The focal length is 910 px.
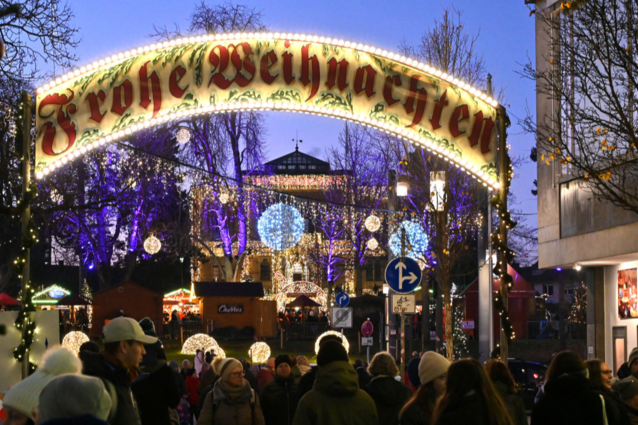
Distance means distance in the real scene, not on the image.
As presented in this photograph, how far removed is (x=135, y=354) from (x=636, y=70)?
9.58 metres

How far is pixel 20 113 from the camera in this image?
1118 cm

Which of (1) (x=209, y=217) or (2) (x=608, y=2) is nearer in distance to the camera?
(2) (x=608, y=2)

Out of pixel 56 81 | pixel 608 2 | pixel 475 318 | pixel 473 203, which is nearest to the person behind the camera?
pixel 56 81

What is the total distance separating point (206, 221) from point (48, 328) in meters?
42.0

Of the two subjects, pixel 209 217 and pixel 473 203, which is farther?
pixel 209 217

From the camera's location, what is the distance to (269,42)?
11.6 m

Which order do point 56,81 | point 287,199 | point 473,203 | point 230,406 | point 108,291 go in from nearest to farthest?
point 230,406 → point 56,81 → point 473,203 → point 108,291 → point 287,199

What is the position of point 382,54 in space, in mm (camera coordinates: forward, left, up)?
(11602, -813, 2022)

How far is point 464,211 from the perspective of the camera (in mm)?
30984

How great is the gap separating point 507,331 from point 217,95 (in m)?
4.75

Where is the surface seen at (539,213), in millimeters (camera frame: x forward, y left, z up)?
(23375, -5686, -26)

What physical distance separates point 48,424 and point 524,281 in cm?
4386

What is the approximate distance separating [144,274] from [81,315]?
24.0 metres

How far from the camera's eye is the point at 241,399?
9.01m

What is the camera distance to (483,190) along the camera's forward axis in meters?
29.6

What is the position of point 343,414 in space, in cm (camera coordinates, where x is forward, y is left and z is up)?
(673, -18, -150)

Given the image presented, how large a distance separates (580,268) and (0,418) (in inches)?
685

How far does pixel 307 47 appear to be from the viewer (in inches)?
458

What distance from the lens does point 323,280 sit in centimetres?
6406

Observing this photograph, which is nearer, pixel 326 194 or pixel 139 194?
pixel 139 194

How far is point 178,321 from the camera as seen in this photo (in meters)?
41.8

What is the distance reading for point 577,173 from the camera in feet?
65.7
